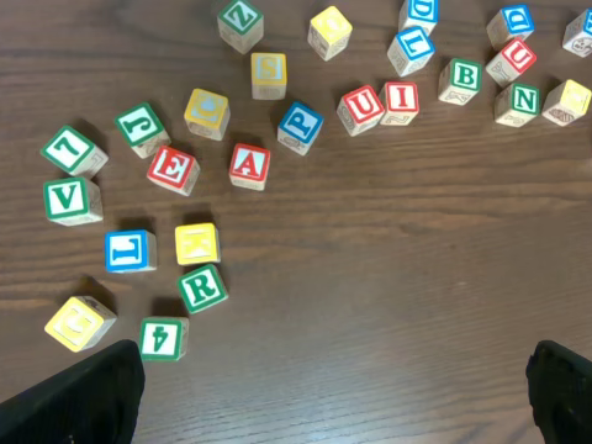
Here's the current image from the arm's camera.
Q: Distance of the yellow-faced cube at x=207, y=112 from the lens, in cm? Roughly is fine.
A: approx. 34 cm
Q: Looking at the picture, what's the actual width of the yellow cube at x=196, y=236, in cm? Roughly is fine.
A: approx. 3 cm
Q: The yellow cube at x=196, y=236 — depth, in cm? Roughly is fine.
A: approx. 32 cm
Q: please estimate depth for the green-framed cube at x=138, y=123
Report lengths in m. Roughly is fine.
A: approx. 0.33 m
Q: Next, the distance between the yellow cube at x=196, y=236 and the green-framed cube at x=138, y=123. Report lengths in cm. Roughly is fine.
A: approx. 10 cm
